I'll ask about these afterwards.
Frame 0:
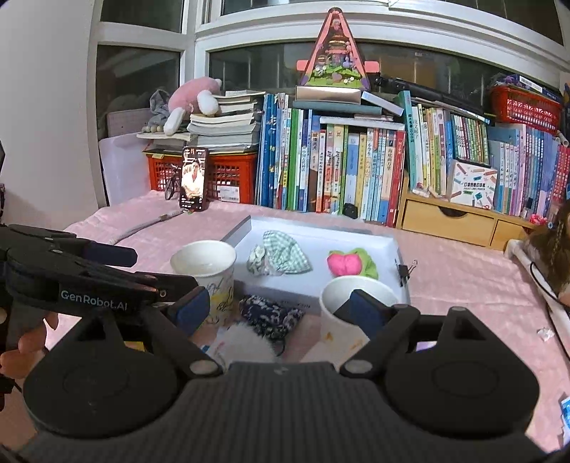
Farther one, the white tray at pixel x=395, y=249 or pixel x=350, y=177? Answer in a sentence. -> Between the white tray at pixel x=395, y=249 and pixel x=350, y=177, the more distant from the lens is pixel x=350, y=177.
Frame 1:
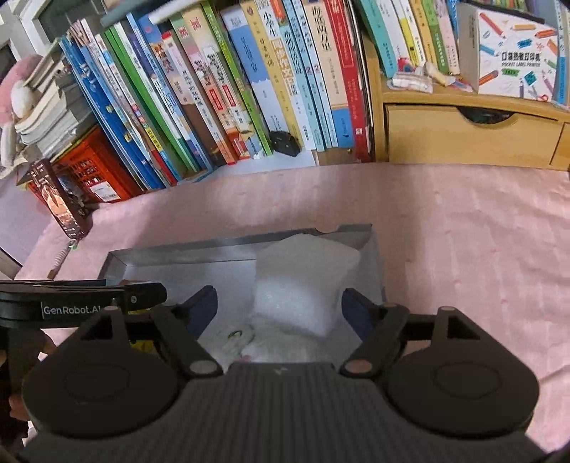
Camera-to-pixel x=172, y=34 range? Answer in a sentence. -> Measured from the camera, pixel x=172, y=34 is 21.9 centimeters away.
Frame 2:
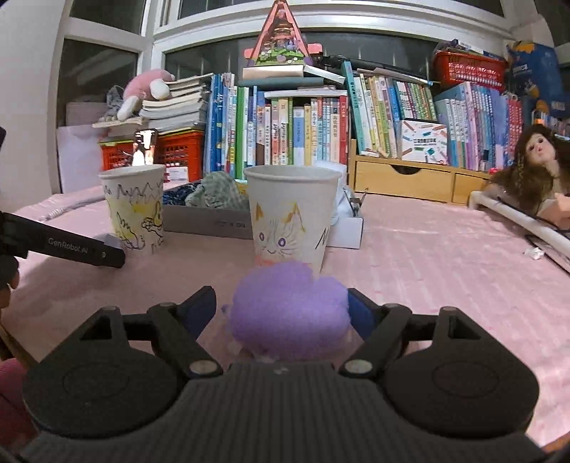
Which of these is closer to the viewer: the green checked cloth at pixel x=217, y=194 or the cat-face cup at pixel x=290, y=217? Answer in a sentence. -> Comparing how far the green checked cloth at pixel x=217, y=194 and the cat-face cup at pixel x=290, y=217 are from the camera, the nearer is the cat-face cup.
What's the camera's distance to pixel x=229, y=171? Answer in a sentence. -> Pixel x=229, y=171 appears at a camera distance of 64.4 centimeters.
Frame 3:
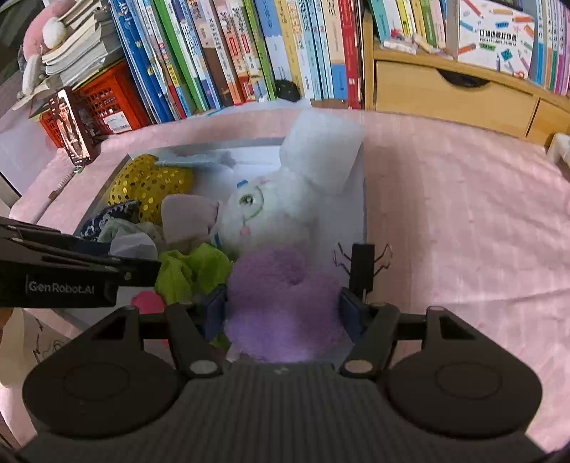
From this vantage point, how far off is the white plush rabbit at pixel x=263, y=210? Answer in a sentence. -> From the viewpoint of this photo, the white plush rabbit at pixel x=263, y=210 is 19.0 centimeters away.
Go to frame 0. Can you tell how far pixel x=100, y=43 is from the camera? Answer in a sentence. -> The camera is separated from pixel x=100, y=43 by 45.8 centimeters.
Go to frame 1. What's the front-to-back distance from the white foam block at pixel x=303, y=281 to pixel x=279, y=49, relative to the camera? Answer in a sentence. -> From the viewpoint, pixel x=279, y=49 is farther than the white foam block at pixel x=303, y=281 by approximately 7.3 centimeters.
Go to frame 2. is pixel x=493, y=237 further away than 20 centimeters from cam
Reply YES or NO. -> YES
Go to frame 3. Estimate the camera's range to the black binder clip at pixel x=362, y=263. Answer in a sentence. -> The camera sees the black binder clip at pixel x=362, y=263 at a depth of 15.9 centimeters.
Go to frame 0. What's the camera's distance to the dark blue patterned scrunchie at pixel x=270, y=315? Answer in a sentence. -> From the lens, the dark blue patterned scrunchie at pixel x=270, y=315 is about 27.5 centimeters away.
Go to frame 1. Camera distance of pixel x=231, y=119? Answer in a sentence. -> Along the camera's viewing axis, pixel x=231, y=119 is 32.0 centimeters out.
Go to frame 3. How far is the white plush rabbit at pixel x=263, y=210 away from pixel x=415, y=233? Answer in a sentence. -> The straight-line distance between the white plush rabbit at pixel x=263, y=210 and pixel x=415, y=233 is 12.6 centimeters.
